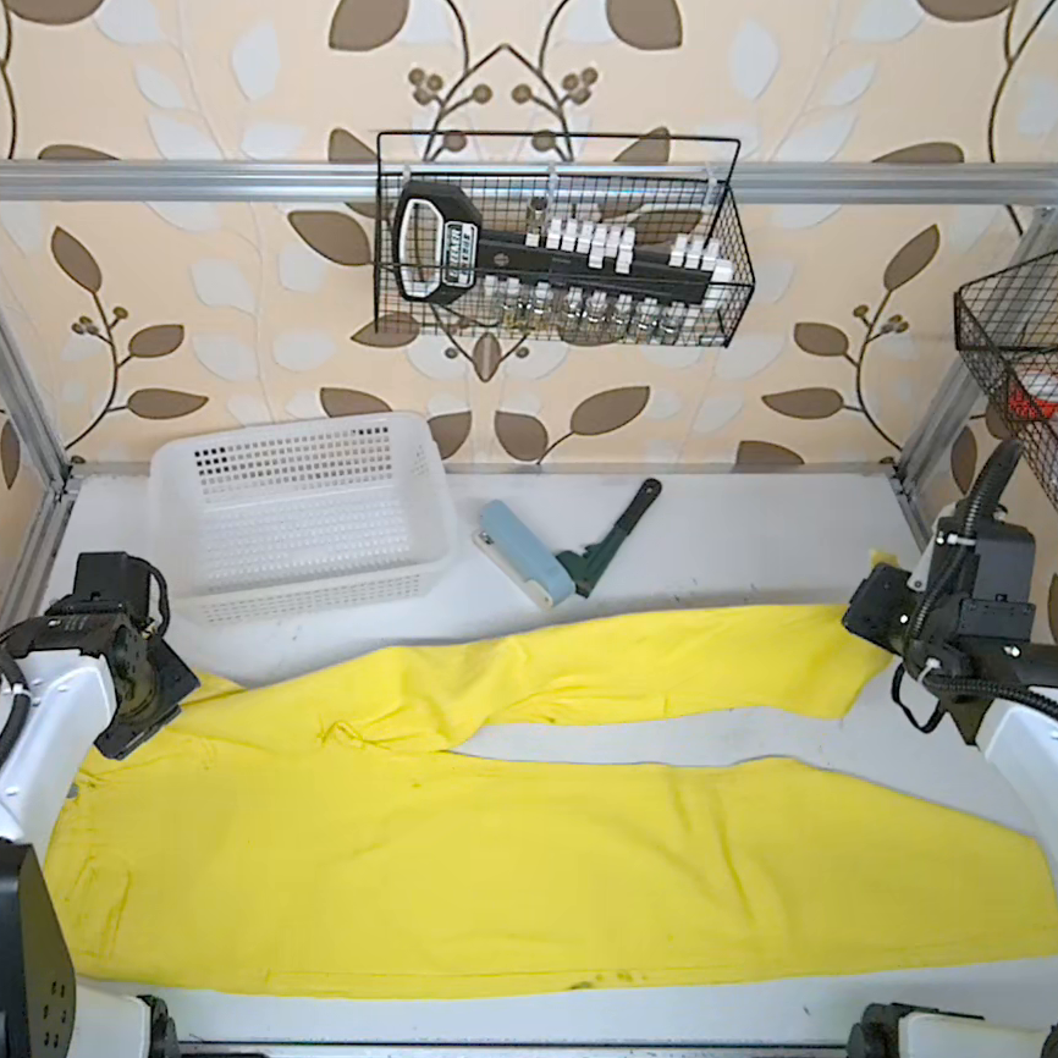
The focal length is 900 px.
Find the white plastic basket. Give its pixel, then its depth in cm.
(264, 517), 118.0 cm
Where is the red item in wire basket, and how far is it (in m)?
(1046, 395), 0.822 m
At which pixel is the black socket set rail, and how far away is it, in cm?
(442, 247), 86.5 cm
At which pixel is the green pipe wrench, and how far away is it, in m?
(588, 565), 1.115 m
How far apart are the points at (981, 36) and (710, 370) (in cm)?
42.2
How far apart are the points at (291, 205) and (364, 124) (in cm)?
12.1
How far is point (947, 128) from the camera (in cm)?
90.7
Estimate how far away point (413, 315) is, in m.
1.113
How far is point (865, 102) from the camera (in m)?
0.884
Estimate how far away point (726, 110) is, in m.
0.891
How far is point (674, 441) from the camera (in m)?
1.236
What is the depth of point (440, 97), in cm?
88.6
